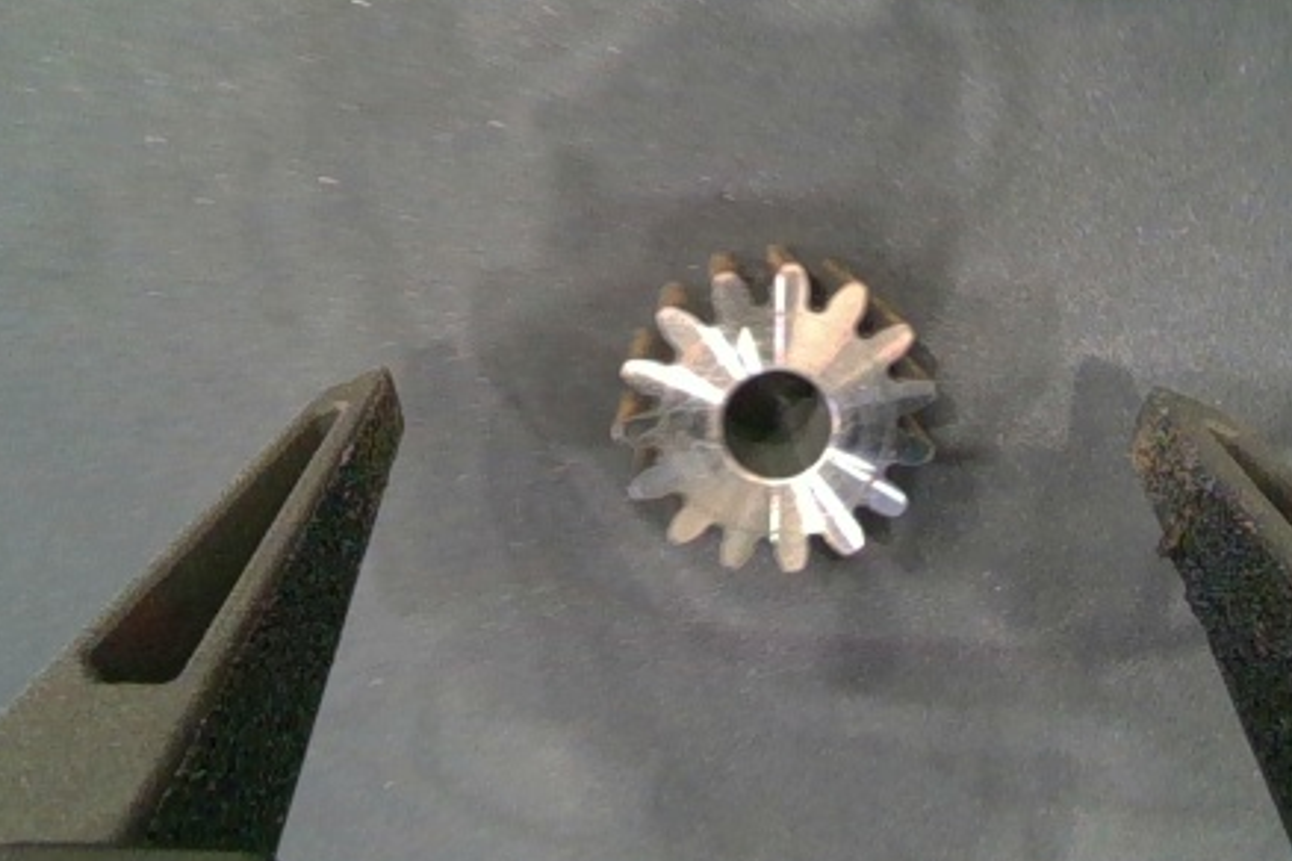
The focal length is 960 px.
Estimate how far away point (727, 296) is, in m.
0.121
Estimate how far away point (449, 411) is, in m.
0.149
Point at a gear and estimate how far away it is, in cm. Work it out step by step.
Pixel: (768, 426)
Edge pixels: (635, 346), (888, 466)
Size in pixels = sqrt((888 - 635)**2 + (466 - 346)**2) = 280 px
Physical size ~ 4.0 cm
Distance = focal length * physical size / size in pixels = 960 * 4.0 / 280 = 13.7 cm
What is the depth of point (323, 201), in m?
0.140
